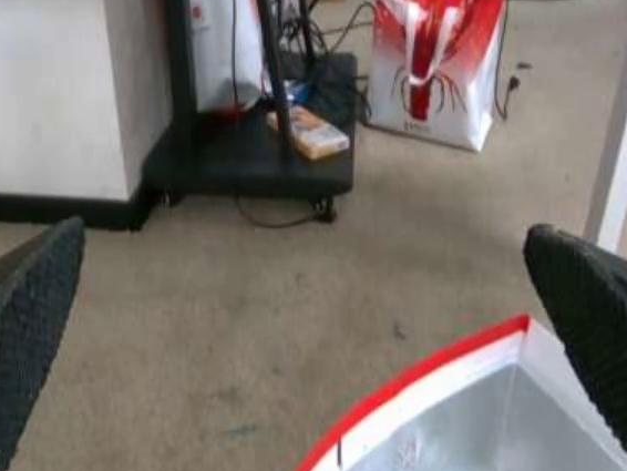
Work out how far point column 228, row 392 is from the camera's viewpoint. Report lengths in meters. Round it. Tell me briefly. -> I'd estimate 0.70 m.
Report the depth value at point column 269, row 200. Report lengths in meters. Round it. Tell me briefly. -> Close to 1.07 m.
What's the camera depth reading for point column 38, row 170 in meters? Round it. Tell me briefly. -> Point column 38, row 170 sits about 0.95 m away.
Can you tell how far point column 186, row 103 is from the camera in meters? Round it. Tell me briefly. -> Looks like 1.00 m.
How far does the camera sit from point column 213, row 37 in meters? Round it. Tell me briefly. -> Approximately 1.03 m.
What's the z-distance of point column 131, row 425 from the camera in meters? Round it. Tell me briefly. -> Roughly 0.66 m.
